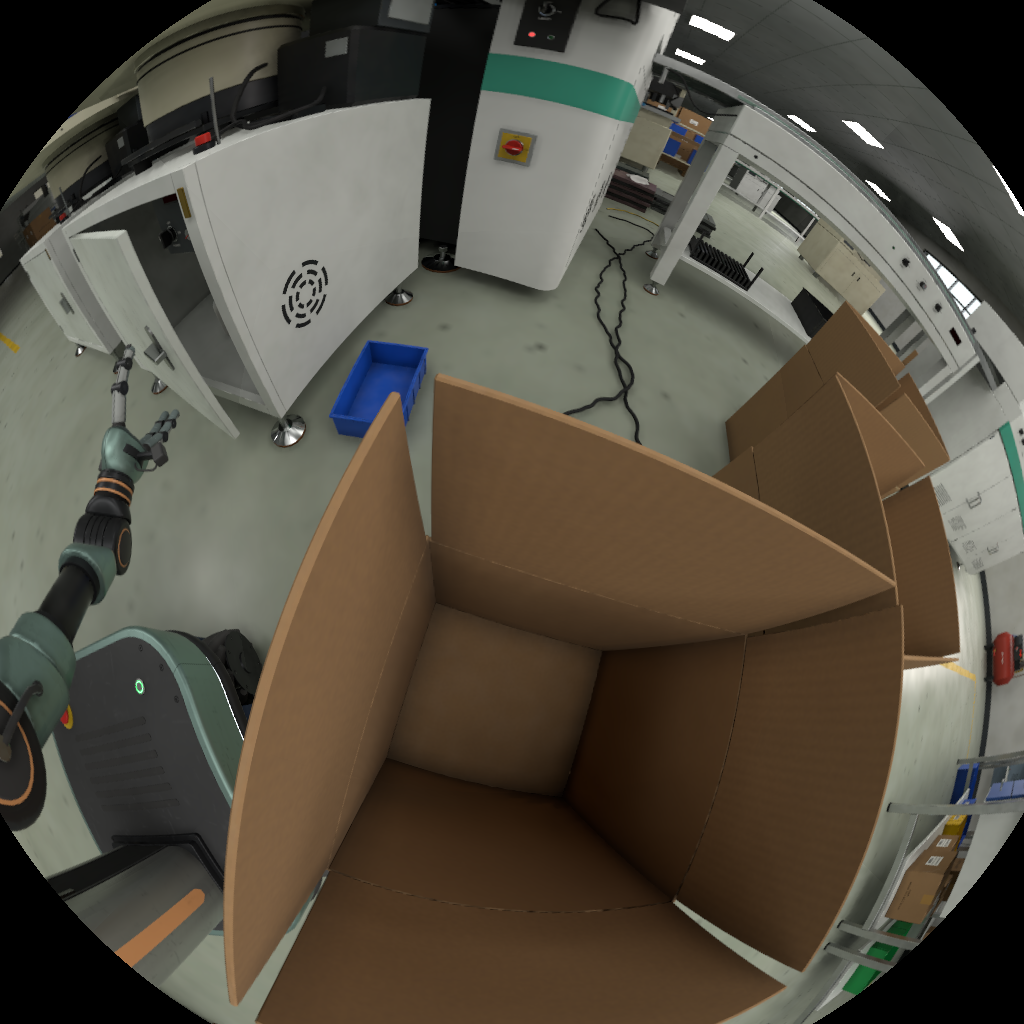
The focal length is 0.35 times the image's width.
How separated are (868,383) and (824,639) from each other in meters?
0.591

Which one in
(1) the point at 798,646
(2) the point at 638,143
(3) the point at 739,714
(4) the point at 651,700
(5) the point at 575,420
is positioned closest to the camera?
(5) the point at 575,420

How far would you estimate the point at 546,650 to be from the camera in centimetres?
59.8

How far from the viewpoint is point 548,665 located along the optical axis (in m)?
0.588

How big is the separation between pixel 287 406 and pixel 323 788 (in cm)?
66.3

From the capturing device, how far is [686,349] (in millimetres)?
1047

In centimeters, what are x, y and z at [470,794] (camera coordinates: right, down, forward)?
(-6.3, 43.1, 42.5)

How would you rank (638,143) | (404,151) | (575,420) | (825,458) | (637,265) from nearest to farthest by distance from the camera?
(575,420)
(825,458)
(404,151)
(637,265)
(638,143)

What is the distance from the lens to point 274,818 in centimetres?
7.6

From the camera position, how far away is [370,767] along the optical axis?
29.4 centimetres

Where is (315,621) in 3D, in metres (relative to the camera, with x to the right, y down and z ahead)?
(-0.063, 0.035, 0.099)

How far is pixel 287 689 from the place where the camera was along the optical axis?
8.5 centimetres

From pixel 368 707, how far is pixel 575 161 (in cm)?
101.3

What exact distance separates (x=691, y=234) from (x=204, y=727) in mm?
1685

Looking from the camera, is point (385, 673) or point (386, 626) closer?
point (386, 626)

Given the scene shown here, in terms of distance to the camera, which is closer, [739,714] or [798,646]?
[798,646]

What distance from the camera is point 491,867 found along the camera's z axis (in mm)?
228

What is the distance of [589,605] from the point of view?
1.049ft

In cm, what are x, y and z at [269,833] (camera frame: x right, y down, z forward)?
(-8.9, 11.8, 7.0)

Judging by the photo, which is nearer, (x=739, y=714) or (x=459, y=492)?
(x=459, y=492)

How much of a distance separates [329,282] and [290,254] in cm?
13.9

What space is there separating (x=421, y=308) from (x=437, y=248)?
405 mm

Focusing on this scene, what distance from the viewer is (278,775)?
8.1 centimetres
